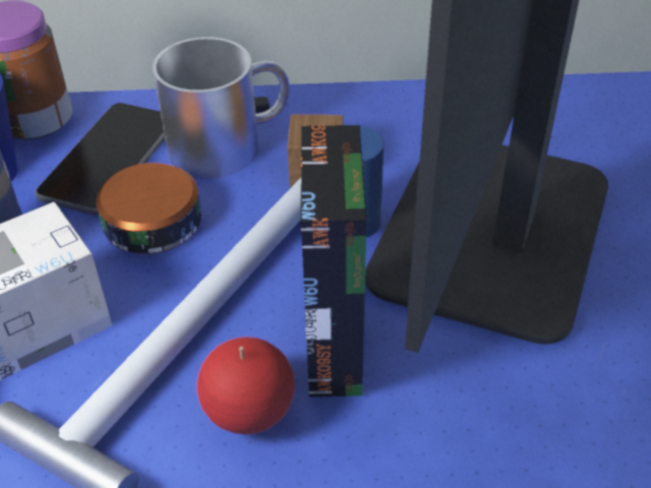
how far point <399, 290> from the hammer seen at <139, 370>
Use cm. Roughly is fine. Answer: 21
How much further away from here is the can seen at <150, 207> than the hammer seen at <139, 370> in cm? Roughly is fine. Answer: 10
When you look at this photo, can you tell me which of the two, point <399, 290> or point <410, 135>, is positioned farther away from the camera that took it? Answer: point <410, 135>
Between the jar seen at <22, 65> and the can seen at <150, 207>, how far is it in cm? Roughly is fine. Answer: 19
